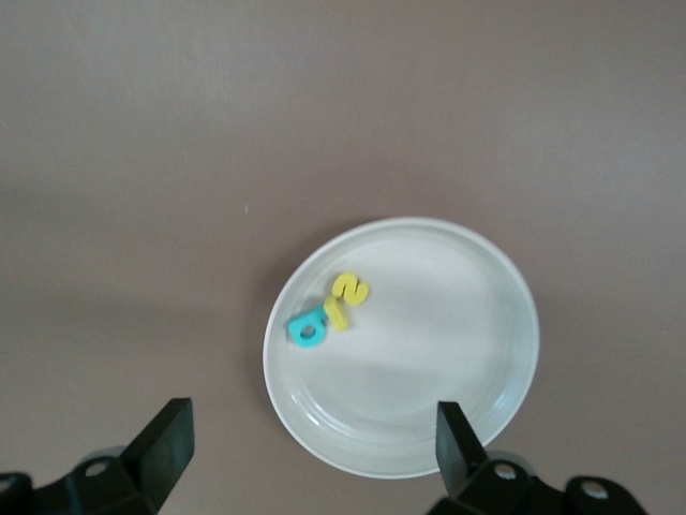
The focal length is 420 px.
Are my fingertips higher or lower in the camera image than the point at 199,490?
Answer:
Higher.
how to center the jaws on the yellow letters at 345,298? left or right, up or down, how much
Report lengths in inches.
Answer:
0.5 inches to the right, 0.6 inches up.
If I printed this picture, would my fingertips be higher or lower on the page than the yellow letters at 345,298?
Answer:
Lower.
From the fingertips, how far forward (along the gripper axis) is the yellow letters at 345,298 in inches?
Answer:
5.4 inches.
